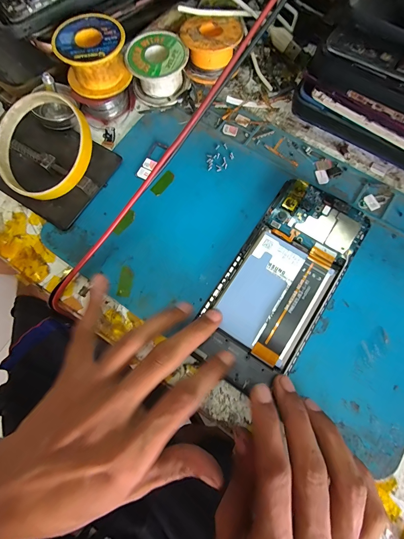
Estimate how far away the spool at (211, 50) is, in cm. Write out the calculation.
Edge pixels: (210, 17), (210, 85)
Actual span parallel to the image plane ≈ 6.2 cm
Span in the image = 85 − 17 = 68 px
Focal length ≈ 280 px
Distance from the camera = focal length × actual span / span in the image = 280 × 6.2 / 68 = 25.5 cm
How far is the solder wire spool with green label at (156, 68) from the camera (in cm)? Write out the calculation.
Edge pixels: (156, 30), (156, 105)
Actual span parallel to the image plane ≈ 6.7 cm
Span in the image = 105 − 30 = 75 px
Distance from the camera = focal length × actual span / span in the image = 280 × 6.7 / 75 = 25.0 cm
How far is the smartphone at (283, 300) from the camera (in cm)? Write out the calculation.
Edge pixels: (338, 199), (226, 380)
Actual span parallel to the image plane ≈ 15.4 cm
Span in the image = √((338 − 226)² + (380 − 199)²) = 213 px
Distance from the camera = focal length × actual span / span in the image = 280 × 15.4 / 213 = 20.2 cm
